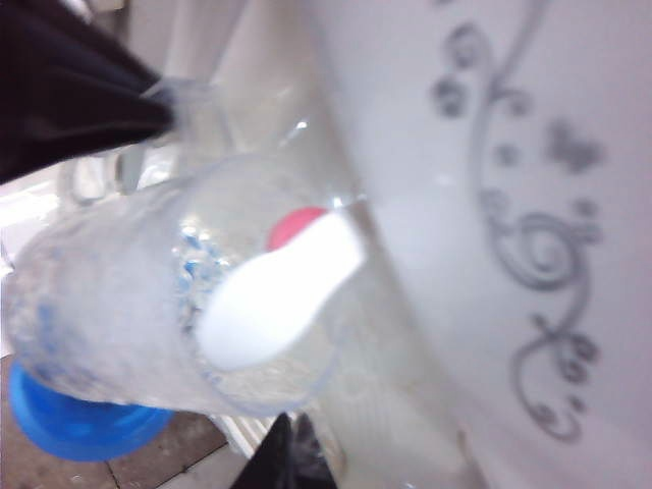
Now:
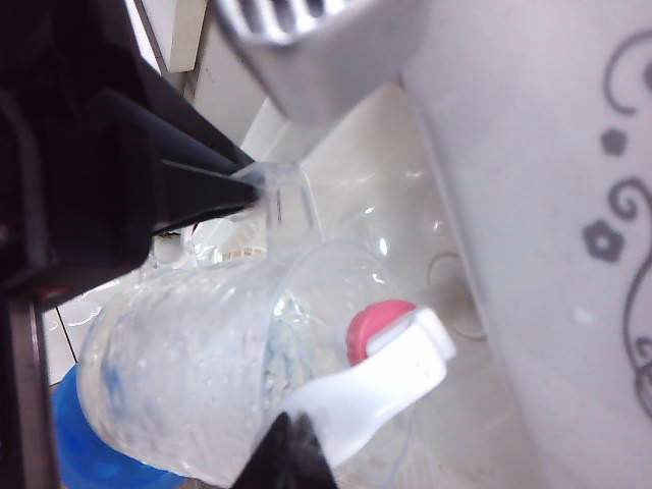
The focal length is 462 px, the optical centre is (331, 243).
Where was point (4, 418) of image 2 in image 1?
moved
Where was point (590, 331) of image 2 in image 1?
[450, 193]
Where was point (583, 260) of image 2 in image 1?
[436, 122]
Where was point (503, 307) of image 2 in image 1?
[384, 189]
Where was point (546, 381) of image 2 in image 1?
[424, 254]
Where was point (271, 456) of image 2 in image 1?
on the gripper
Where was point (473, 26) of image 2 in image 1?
out of view
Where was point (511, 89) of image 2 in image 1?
out of view
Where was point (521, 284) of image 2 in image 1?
[394, 162]
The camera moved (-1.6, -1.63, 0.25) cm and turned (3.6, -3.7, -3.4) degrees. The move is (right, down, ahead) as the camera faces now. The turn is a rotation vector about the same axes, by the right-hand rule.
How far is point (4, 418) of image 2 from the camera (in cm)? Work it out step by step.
Match in image 1: it moved, so can't triangulate
Depth ~ 7.5 cm
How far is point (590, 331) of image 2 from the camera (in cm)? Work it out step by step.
Match in image 1: (450, 193)
Lens distortion: small
Without the rotation = (450, 193) rotated by (-3.6, 3.7, 3.4) degrees = (484, 230)
Parallax in x = 484 - 590 = -106 px
Pixels from centre = 484 - 331 = 153 px
Depth = (focal length * move right - pixels from centre * move ahead) / parallax = (462 * (-1.6) - 153 * 0.25) / (-106) = (-739.2 - 38.25) / (-106) = -777.45 / (-106) = 7.3 cm
